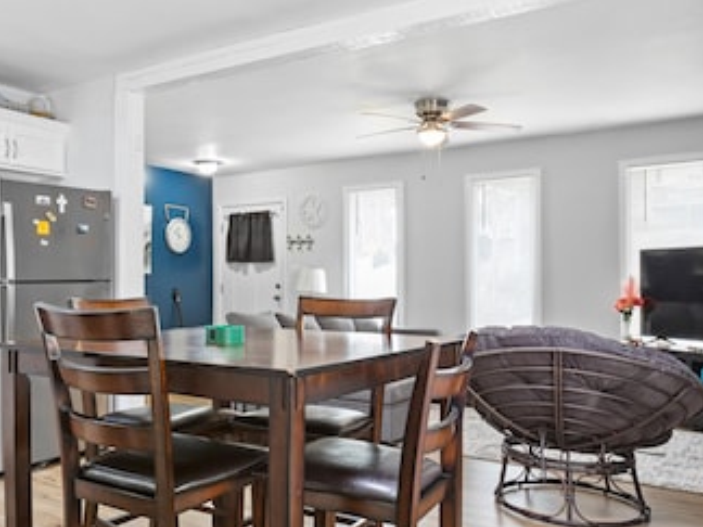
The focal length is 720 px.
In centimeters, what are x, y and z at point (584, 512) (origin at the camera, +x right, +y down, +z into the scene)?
(108, 119, 355)

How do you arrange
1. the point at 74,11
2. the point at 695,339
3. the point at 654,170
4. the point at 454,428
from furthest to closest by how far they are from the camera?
the point at 654,170 > the point at 695,339 > the point at 74,11 > the point at 454,428

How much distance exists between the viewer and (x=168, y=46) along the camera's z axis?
4.00 meters

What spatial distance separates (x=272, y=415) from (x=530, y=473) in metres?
3.00

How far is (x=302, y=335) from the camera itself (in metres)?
2.52

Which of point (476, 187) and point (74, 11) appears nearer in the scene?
point (74, 11)

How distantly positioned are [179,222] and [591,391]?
6.03 metres

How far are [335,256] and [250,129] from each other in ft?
7.49

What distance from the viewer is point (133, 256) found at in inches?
176

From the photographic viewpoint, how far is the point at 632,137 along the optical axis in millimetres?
6753

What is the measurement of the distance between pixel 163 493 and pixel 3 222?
273cm

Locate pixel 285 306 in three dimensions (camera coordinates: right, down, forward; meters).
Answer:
(-0.80, 0.52, 8.46)

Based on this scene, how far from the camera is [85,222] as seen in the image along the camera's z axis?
415 centimetres

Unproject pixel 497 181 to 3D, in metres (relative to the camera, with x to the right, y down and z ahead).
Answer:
(1.36, -0.77, 7.32)

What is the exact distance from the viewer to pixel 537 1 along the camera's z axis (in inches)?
130

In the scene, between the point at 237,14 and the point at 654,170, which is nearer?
the point at 237,14

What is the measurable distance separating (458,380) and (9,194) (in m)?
2.97

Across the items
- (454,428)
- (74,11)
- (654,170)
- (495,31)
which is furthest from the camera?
(654,170)

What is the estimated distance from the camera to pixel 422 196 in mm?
7704

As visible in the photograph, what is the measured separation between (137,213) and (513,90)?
9.10 ft

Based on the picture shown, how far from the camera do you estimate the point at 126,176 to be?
14.4ft

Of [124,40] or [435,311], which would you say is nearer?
[124,40]

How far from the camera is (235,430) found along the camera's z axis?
7.37ft
